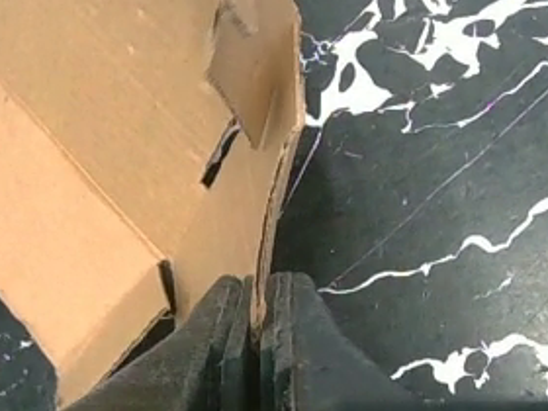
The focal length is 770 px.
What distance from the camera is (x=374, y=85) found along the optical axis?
23.7 centimetres

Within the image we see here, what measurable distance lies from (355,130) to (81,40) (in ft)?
0.293

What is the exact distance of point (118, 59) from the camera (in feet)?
0.763

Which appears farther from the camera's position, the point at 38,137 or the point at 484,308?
the point at 38,137

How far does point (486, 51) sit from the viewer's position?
230 millimetres

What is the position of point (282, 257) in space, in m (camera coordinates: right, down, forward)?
(0.003, 0.015, 0.231)

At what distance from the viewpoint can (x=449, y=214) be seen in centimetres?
22.1

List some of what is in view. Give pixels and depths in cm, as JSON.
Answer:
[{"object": "box", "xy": [26, 59], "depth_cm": 25.9}]

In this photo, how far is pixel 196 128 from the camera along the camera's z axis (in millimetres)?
220

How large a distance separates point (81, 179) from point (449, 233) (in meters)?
0.119

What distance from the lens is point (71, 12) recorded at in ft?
0.787

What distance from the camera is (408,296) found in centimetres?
21.8

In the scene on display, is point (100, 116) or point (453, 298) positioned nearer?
point (453, 298)

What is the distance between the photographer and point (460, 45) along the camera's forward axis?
232mm

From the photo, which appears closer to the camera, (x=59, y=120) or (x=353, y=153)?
(x=353, y=153)

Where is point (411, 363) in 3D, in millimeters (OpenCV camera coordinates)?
(39, 44, 214)

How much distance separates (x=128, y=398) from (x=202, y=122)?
143 mm

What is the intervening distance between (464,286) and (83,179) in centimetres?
12.6
